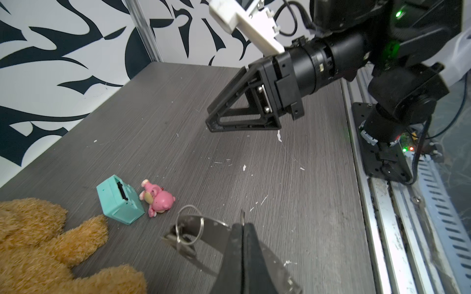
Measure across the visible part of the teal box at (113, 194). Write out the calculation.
Actual span ~ 7.8 cm
Endpoints: (104, 180), (132, 221)
Span in the image = sqrt((132 - 104)**2 + (221 - 180)**2) = 50 px
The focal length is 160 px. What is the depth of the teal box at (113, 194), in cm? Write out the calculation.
Distance = focal length * actual span / span in the image = 160 * 7.8 / 50 = 25.0 cm
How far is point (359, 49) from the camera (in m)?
0.189
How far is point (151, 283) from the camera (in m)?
0.232
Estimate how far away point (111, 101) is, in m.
0.528
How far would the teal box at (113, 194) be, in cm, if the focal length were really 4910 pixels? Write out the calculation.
Distance = focal length * actual span / span in the image = 4910 * 7.8 / 50 = 766.0 cm
